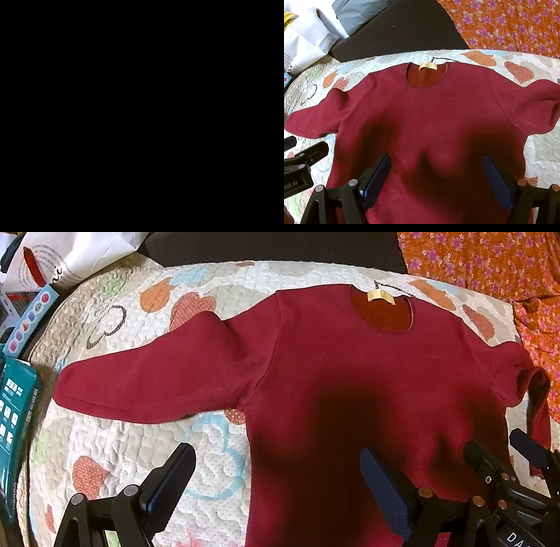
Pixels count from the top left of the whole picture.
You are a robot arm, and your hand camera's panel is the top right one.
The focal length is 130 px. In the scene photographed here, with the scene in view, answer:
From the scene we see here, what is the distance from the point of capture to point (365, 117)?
0.859ft

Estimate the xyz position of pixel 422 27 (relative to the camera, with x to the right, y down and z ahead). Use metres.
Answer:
(-0.004, -0.287, 0.382)

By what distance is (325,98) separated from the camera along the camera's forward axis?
1.002 ft

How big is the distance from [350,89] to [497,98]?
0.392m

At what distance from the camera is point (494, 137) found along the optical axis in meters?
0.179

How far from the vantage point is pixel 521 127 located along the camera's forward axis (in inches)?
6.96

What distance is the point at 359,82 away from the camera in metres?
0.344

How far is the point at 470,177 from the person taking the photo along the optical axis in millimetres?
152

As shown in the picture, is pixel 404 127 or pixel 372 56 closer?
pixel 404 127

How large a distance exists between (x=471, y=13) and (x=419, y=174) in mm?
445

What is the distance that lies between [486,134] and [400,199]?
15.9 centimetres

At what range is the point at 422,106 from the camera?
0.811 ft

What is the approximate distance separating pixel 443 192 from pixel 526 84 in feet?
0.965

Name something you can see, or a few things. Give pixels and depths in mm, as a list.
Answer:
- quilt (541,161): 143 mm

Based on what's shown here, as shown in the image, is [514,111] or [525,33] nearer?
[514,111]

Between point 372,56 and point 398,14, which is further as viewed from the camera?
point 372,56

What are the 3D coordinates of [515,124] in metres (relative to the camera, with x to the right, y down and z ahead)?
(0.156, 0.020, 0.183)

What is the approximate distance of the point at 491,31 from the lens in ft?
1.096
